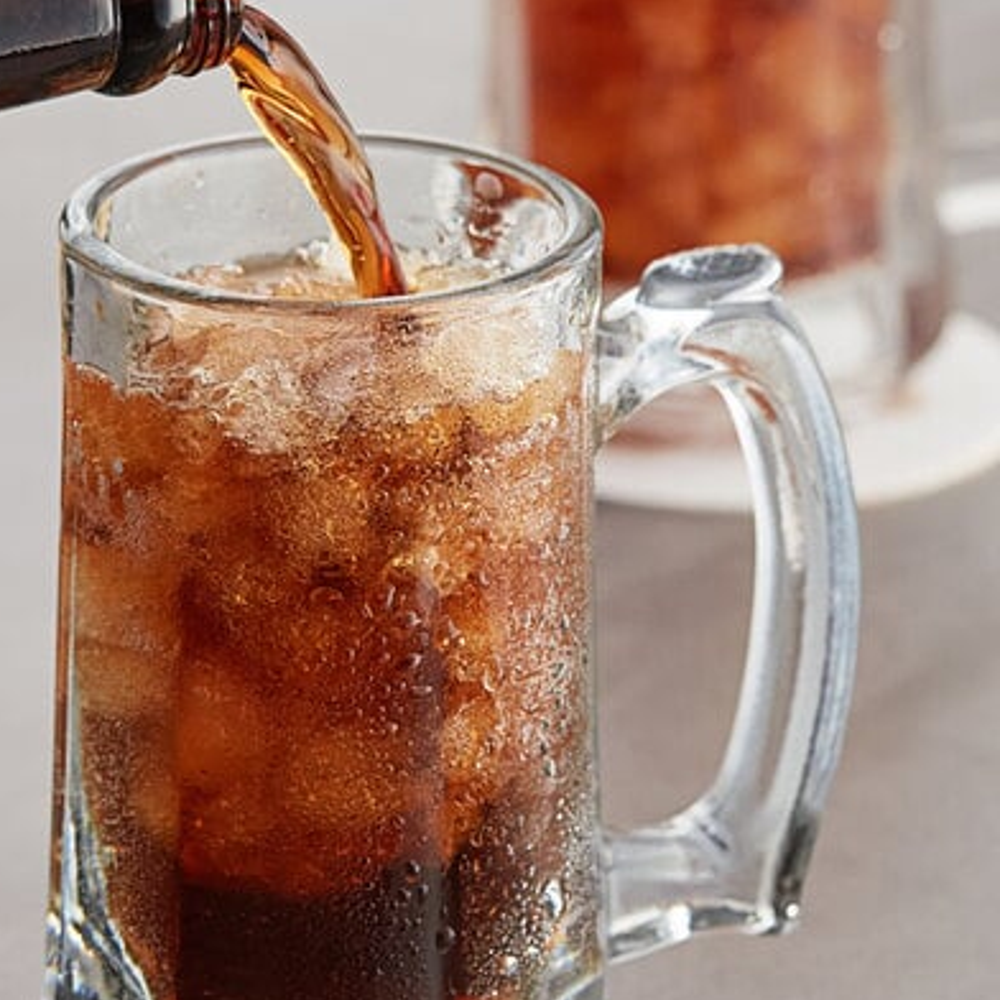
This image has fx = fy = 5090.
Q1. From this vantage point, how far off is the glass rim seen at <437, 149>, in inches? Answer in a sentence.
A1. It's 29 inches away.

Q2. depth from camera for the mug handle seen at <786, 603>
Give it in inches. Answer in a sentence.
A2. I'd estimate 29 inches.

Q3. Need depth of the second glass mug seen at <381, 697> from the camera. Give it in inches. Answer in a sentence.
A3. It's about 27 inches away.

